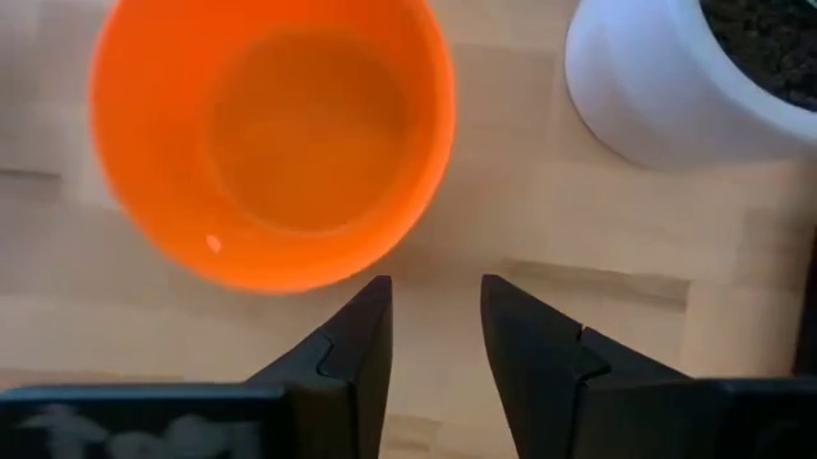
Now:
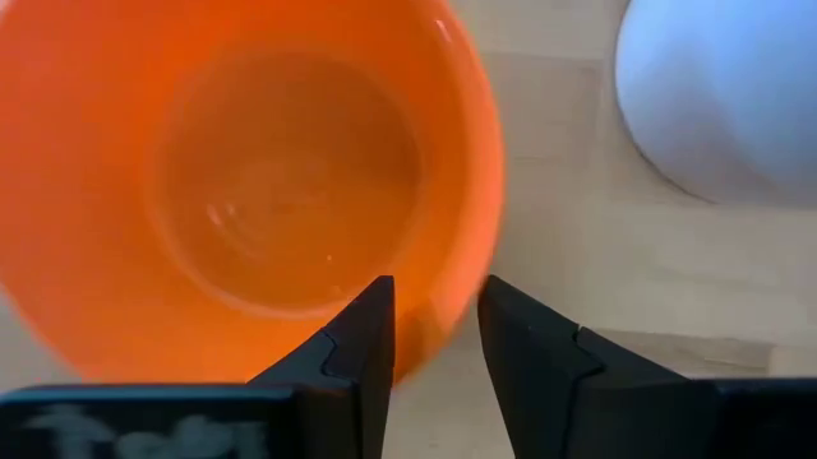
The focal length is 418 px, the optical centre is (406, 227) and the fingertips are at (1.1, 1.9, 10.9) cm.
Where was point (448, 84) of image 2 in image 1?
[430, 61]
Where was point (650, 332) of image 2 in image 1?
[591, 267]
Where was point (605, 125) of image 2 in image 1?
[558, 100]
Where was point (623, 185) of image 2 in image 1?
[571, 148]
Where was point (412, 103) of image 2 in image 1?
[408, 80]
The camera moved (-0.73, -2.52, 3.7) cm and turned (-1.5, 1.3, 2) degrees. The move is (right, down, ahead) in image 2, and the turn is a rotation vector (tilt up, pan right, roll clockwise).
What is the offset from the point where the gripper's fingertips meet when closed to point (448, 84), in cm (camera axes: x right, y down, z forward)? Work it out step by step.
Match in image 1: (430, 61)
Lens distortion: small
With the camera's turn undone = (430, 61) rotated by (1.5, -1.3, -2) degrees = (415, 48)
Parallax in y = 48 - 84 = -36 px
Pixels from centre = 48 - 227 = -179 px
Depth = (focal length × move down - pixels from centre × move ahead) / parallax = (418 × (-2.52) - (-179) × 3.7) / (-36) = (-1053.36 - (-662.3)) / (-36) = -391.06 / (-36) = 10.9 cm
Right of the camera = (x - centre x) × depth / focal length = (448 - 406) × 10.9 / 418 = 1.1 cm
Down from the camera = (y - centre y) × depth / focal length = (84 - 227) × 10.9 / 418 = -3.7 cm
From the fingertips = (right, down, depth) - fingertips = (1.1, -3.7, 10.9) - (1.1, 1.9, 10.9) = (0.0, -5.6, 0.0) cm
Would closing now pinch that exact spot? no
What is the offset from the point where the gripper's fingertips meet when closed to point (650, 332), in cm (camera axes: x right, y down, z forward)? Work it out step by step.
Match in image 1: (591, 267)
Lens distortion: small
With the camera's turn undone = (591, 267) rotated by (1.5, -1.3, -2) degrees = (580, 249)
Parallax in y = 249 - 332 = -83 px
Pixels from centre = 249 - 227 = 22 px
Depth = (focal length × move down - pixels from centre × move ahead) / parallax = (418 × (-2.52) - 22 × 3.7) / (-83) = (-1053.36 - 81.4) / (-83) = -1134.76 / (-83) = 13.7 cm
Right of the camera = (x - centre x) × depth / focal length = (650 - 406) × 13.7 / 418 = 8.0 cm
Down from the camera = (y - centre y) × depth / focal length = (332 - 227) × 13.7 / 418 = 3.4 cm
From the fingertips = (right, down, depth) - fingertips = (8.0, 3.4, 13.7) - (1.1, 1.9, 10.9) = (6.9, 1.5, 2.8) cm
Would closing now pinch that exact spot? no
